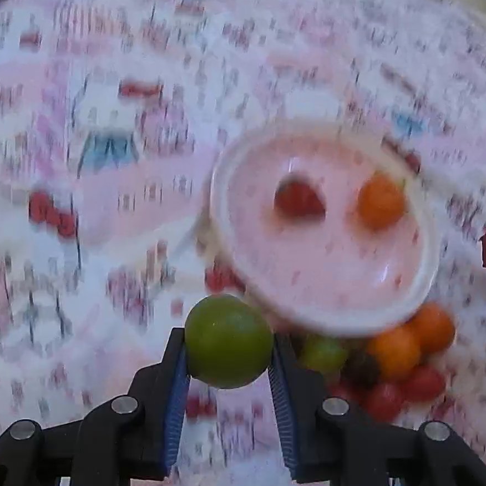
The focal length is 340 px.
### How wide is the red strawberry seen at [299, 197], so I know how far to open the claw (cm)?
3.8 cm

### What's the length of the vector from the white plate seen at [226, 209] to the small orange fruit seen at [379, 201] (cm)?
12.8 cm

